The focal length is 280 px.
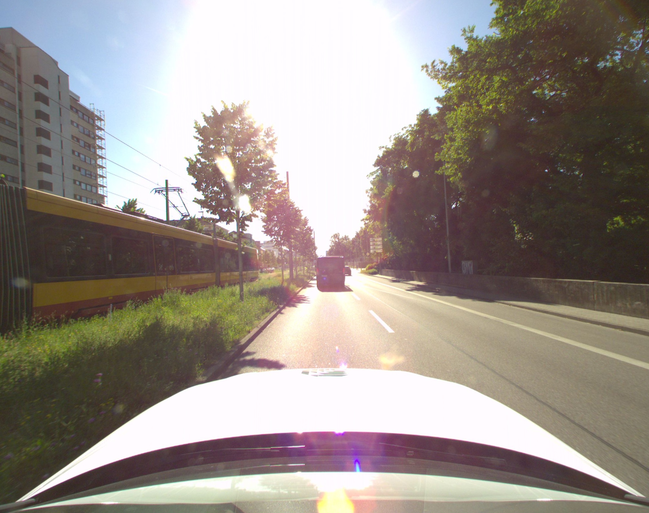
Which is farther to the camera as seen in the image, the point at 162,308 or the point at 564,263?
the point at 564,263

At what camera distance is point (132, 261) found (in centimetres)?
937

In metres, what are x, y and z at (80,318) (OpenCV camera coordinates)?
(-6.38, 1.60, 7.11)

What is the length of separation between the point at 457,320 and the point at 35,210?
409 inches

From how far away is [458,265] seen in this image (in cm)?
1984

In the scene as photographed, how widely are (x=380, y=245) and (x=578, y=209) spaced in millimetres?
32172

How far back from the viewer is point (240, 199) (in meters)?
9.65

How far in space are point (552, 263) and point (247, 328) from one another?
1246 cm

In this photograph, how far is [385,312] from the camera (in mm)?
8885

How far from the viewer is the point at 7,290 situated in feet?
17.8

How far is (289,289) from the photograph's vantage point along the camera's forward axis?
622 inches

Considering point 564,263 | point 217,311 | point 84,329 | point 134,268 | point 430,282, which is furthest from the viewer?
point 430,282

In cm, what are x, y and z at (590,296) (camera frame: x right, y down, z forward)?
(751, 113, 796)

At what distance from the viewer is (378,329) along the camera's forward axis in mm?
6597

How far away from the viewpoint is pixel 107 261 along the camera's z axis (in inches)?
336

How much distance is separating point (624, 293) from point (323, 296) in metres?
10.0

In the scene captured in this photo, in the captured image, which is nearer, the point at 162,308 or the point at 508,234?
the point at 162,308

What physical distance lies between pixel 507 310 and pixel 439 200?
13.2 m

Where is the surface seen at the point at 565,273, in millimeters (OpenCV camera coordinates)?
(8243, 569, 9641)

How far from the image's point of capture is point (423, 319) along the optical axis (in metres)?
7.60

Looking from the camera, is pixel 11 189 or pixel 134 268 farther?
pixel 134 268

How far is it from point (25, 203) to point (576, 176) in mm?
16090

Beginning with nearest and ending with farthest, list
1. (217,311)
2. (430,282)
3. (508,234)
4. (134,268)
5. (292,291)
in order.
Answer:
(217,311), (134,268), (508,234), (292,291), (430,282)
